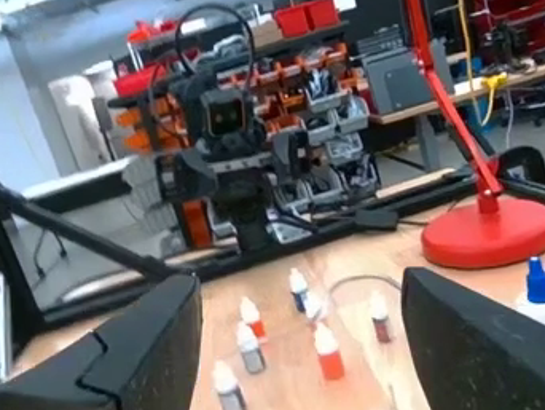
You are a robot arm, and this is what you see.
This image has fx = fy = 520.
In the eye-in-hand camera, how far vertically is the tiny bottle at (254, 358) from the gripper's approach line? 10.0 inches down
How far forward along the gripper's pointing direction does the tiny bottle at (254, 358) sit relative to the gripper's fingertips? 11.9 inches
How far apart sideways are the gripper tips and the tiny bottle at (254, 358), and in what direction? 0.5 inches to the left
